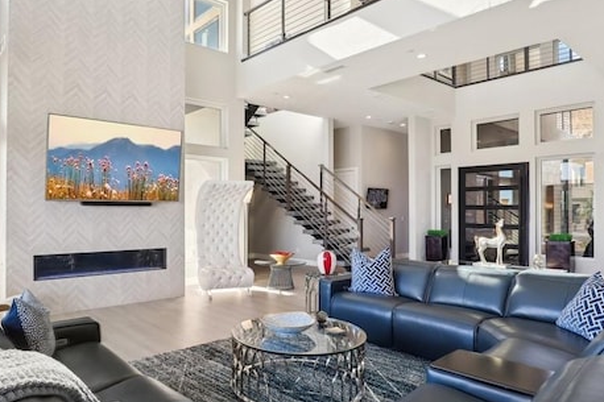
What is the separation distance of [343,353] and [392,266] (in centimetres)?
193

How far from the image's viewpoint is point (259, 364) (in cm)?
305

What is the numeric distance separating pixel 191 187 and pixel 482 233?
6.12 m

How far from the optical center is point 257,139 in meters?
10.7

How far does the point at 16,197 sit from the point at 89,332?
118 inches

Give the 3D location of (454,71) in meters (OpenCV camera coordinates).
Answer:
(3.27, -2.82, 9.50)

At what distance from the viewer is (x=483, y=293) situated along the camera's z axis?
3.84 metres

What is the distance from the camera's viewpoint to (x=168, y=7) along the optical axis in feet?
19.8

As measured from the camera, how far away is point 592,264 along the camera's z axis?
798 centimetres

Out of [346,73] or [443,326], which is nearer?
[443,326]

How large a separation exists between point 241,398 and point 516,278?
2.55 m

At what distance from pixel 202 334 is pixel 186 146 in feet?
11.7

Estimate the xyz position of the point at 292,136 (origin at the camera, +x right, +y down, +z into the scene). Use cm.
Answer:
(-30, -168, 1079)

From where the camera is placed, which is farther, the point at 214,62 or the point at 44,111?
the point at 214,62

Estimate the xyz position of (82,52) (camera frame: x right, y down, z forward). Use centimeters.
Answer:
(-288, -196, 514)

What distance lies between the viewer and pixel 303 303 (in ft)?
18.7

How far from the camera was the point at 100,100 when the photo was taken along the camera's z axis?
17.4ft

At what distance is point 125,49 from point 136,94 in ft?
2.04

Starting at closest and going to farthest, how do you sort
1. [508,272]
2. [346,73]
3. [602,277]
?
[602,277]
[508,272]
[346,73]

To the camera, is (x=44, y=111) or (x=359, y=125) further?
(x=359, y=125)

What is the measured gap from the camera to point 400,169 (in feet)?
37.3

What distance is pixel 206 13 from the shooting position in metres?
7.48

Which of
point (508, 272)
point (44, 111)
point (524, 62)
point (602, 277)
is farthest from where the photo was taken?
point (524, 62)
